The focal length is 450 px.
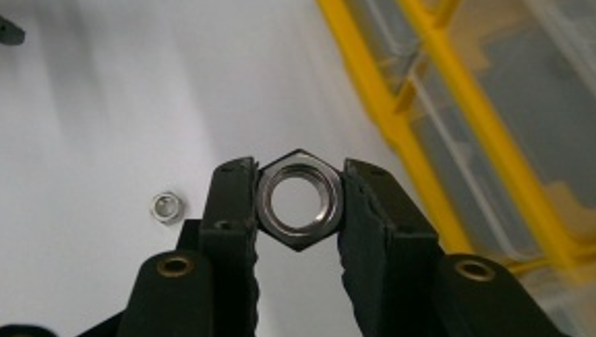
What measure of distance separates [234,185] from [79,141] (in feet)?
0.973

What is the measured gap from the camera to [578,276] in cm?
18.7

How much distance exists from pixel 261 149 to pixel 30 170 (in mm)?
182

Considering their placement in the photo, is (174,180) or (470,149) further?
(174,180)

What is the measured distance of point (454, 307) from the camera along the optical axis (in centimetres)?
6.6

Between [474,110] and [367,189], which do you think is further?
[474,110]

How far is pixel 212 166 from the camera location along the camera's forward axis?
0.337m

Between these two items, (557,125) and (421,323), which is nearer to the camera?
(421,323)

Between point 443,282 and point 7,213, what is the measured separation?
0.347 metres

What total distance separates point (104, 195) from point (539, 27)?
290 millimetres

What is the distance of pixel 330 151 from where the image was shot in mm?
342

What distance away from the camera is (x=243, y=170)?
4.17 inches

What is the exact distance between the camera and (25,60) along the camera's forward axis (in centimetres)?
36.6

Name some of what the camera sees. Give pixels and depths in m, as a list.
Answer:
- large silver hexagonal metal nut (296, 199): 0.326 m

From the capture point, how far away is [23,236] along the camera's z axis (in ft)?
1.030

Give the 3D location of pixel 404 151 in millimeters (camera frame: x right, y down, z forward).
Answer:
(73, -12, 320)

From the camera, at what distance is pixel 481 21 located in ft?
0.665

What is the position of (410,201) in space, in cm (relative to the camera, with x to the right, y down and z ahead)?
(2.1, 0.6, 8.8)
